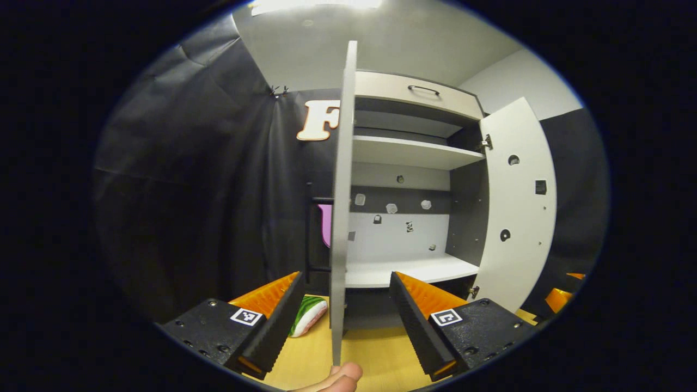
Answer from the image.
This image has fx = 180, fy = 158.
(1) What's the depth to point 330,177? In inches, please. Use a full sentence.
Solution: Point 330,177 has a depth from the camera of 32.0 in.
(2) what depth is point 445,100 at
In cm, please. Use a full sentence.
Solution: The distance between the lens and point 445,100 is 42.5 cm.
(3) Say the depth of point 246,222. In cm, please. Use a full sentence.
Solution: The camera is separated from point 246,222 by 68.2 cm.
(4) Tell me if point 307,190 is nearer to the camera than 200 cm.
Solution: yes
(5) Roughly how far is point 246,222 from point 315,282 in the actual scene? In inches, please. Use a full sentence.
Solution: Point 246,222 and point 315,282 sit about 19.4 in from each other.
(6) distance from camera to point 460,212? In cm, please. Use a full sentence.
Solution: Point 460,212 is at a depth of 61.5 cm.
